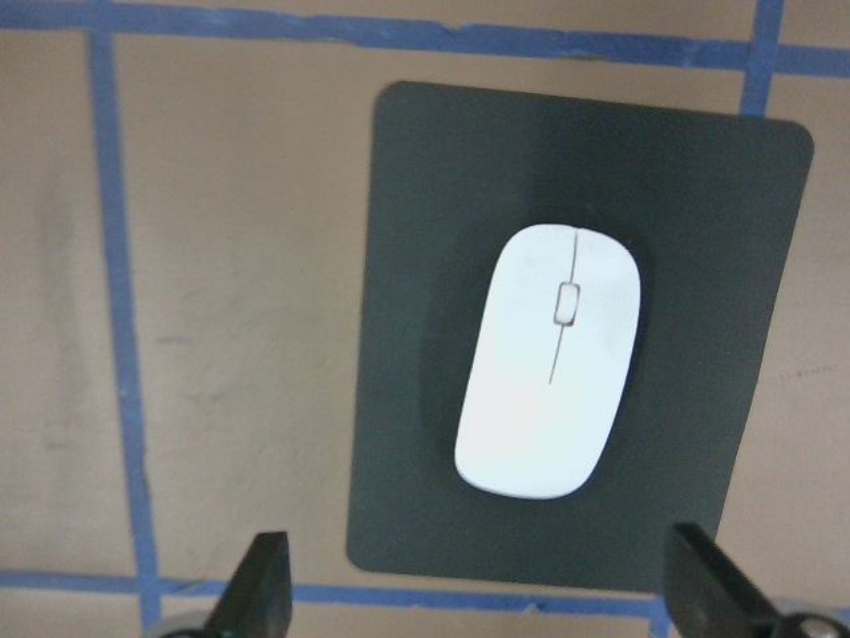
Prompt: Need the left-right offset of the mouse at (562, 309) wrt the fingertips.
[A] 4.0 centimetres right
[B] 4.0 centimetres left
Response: [A] 4.0 centimetres right

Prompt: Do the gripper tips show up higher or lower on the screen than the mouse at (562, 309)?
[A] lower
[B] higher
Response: [A] lower

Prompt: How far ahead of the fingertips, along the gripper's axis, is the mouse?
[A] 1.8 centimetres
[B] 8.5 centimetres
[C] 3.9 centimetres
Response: [B] 8.5 centimetres

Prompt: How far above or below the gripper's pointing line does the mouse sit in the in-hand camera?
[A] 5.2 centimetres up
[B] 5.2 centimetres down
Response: [A] 5.2 centimetres up

